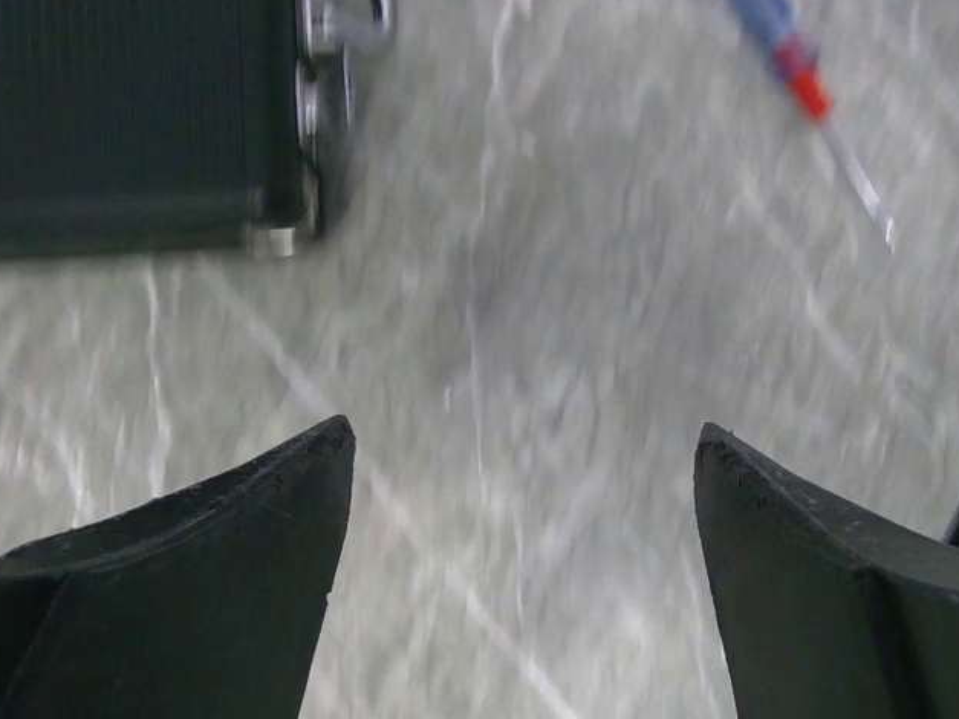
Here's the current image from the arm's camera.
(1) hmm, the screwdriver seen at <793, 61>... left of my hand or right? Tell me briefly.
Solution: From what I can see, right.
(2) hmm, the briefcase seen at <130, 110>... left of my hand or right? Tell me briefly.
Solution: From what I can see, left.
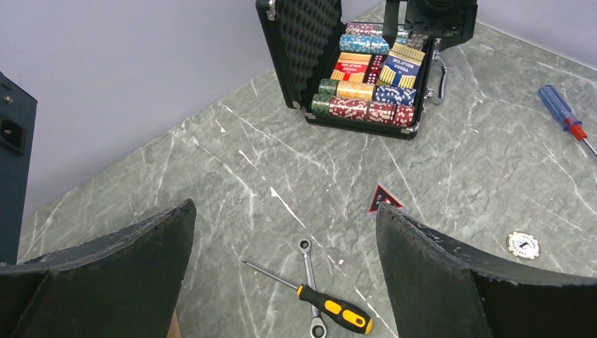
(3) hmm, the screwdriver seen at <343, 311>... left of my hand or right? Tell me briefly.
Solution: From what I can see, right.
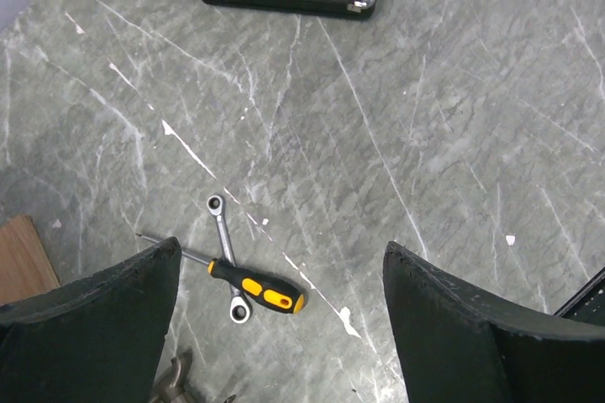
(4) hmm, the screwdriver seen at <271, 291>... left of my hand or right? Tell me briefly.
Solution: From what I can see, left.
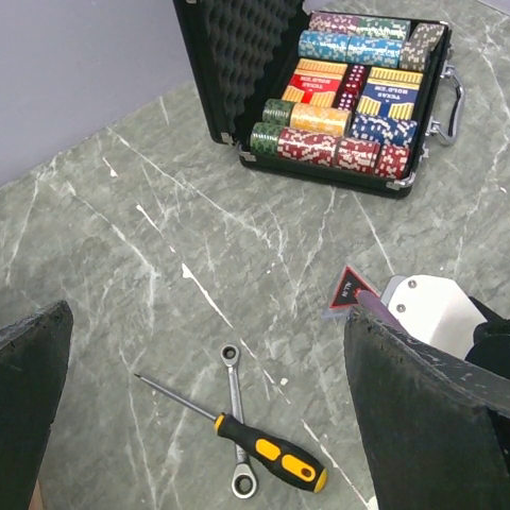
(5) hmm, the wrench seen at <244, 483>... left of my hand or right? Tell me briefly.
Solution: From what I can see, right.
